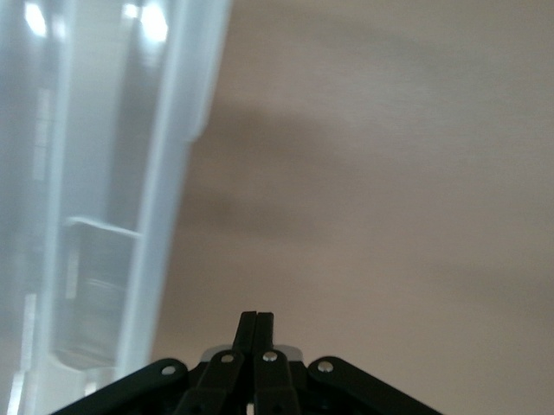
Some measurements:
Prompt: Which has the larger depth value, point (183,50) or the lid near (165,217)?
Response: The lid near (165,217)

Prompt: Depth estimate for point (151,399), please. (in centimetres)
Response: 10 centimetres

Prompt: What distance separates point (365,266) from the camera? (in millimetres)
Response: 331 millimetres

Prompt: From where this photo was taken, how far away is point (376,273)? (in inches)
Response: 13 inches

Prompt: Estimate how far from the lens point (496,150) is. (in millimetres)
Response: 290 millimetres

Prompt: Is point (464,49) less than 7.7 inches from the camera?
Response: No

